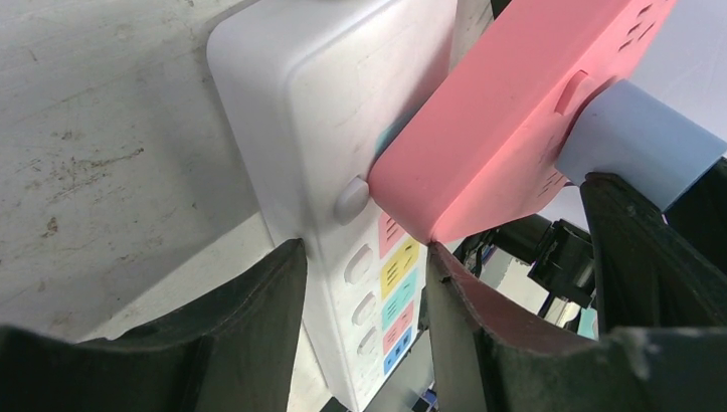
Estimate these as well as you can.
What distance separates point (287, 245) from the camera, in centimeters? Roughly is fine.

Roughly 13 centimeters

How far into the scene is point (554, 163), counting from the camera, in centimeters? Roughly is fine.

Roughly 18 centimeters

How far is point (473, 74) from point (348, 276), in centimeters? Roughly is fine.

Roughly 9 centimeters

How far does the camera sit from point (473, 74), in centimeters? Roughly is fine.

Roughly 13 centimeters

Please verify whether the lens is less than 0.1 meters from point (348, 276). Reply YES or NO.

NO

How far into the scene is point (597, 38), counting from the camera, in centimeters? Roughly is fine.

Roughly 12 centimeters

